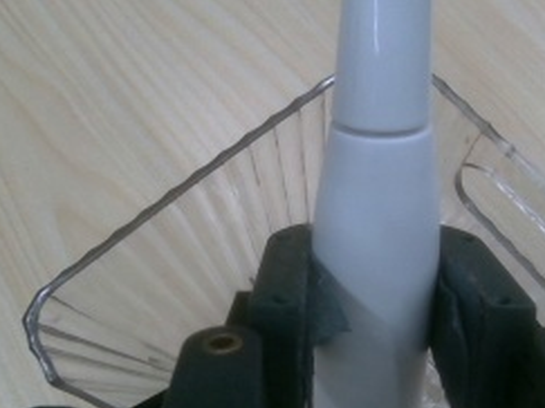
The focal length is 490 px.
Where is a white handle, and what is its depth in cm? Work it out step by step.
Position in the image: (377, 187)
Edge pixels: (312, 230), (438, 230)
Apparent size = 438 − 312 = 126 px
Physical size ≈ 2.2 cm
Distance = focal length × physical size / apparent size = 490 × 2.2 / 126 = 8.6 cm
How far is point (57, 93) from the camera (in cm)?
23.3
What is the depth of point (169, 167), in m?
0.219
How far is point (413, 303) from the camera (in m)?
0.088
